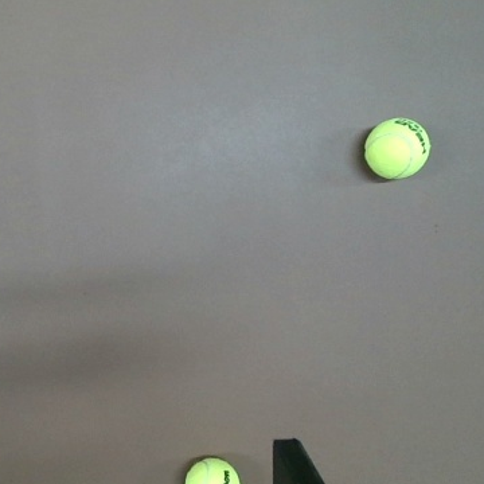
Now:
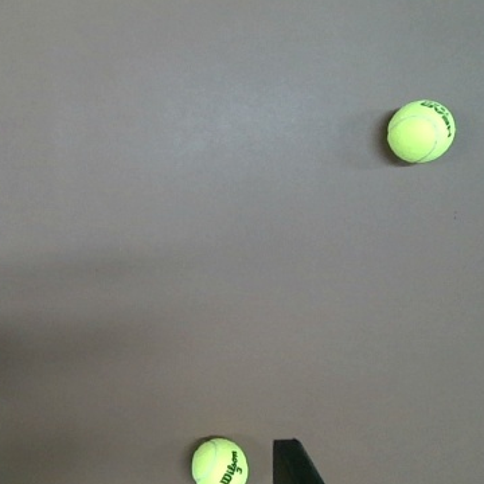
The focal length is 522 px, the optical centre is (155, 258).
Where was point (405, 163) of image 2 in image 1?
[383, 179]
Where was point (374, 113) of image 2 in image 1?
[351, 132]
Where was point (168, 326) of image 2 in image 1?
[157, 347]
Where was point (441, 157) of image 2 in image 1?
[418, 173]
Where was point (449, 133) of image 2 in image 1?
[424, 150]
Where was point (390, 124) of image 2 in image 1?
[367, 142]
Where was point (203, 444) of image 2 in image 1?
[196, 464]
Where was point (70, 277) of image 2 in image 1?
[59, 302]
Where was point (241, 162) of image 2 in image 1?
[223, 183]
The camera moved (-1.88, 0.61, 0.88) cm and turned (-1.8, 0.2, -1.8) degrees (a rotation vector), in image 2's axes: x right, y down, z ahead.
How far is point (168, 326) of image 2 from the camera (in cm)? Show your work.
Same point in image 1: (157, 347)
Lens distortion: small
Without the rotation = (157, 347) rotated by (1.8, -0.2, 1.8) degrees = (153, 330)
Parallax in x = 153 - 168 = -15 px
Pixels from centre = 153 - 155 = -2 px
Depth = (focal length * move right - pixels from centre * move ahead) / parallax = (522 * (-1.88) - (-2) * 0.88) / (-15) = (-981.36 - (-1.76)) / (-15) = -979.6 / (-15) = 65.3 cm
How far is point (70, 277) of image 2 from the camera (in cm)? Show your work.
Same point in image 1: (59, 302)
Lens distortion: small
Without the rotation = (59, 302) rotated by (1.8, -0.2, 1.8) degrees = (56, 282)
Parallax in x = 56 - 70 = -14 px
Pixels from centre = 56 - 155 = -99 px
Depth = (focal length * move right - pixels from centre * move ahead) / parallax = (522 * (-1.88) - (-99) * 0.88) / (-14) = (-981.36 - (-87.12)) / (-14) = -894.24 / (-14) = 63.9 cm
